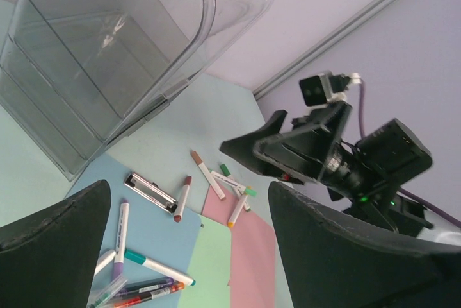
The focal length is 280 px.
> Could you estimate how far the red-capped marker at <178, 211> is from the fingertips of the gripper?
The fingertips are 31.8 centimeters from the red-capped marker at <178, 211>.
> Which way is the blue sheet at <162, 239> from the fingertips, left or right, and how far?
Around 4.4 centimeters left.
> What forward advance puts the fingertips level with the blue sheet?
Something like 9.5 centimeters.
